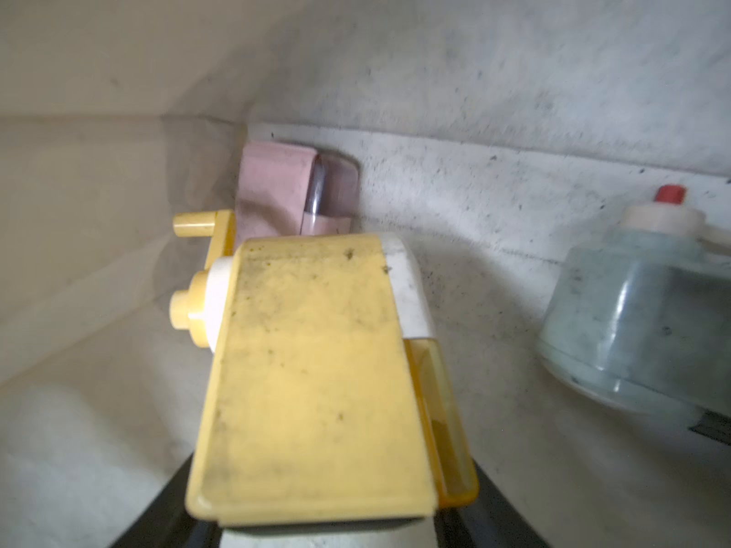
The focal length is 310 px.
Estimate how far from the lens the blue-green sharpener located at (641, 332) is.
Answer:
Approximately 142 millimetres.
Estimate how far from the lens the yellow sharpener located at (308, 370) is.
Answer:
Approximately 72 millimetres.
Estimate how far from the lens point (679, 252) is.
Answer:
Approximately 140 millimetres.
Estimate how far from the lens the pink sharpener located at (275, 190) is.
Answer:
Approximately 180 millimetres.
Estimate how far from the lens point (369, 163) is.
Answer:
Approximately 203 millimetres.
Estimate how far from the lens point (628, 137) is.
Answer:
Approximately 162 millimetres.
